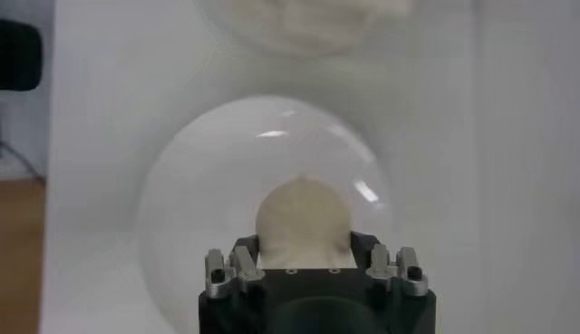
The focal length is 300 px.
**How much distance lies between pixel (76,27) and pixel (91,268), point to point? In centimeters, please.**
It comes to 27.0 centimeters.

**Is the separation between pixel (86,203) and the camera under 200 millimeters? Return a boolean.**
false

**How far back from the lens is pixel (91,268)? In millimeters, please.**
The depth is 325 millimeters.

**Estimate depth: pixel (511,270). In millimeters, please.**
I'd say 478 millimeters.

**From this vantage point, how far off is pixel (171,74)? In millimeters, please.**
359 millimeters from the camera.

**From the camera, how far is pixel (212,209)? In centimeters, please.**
35.8 centimeters, roughly.

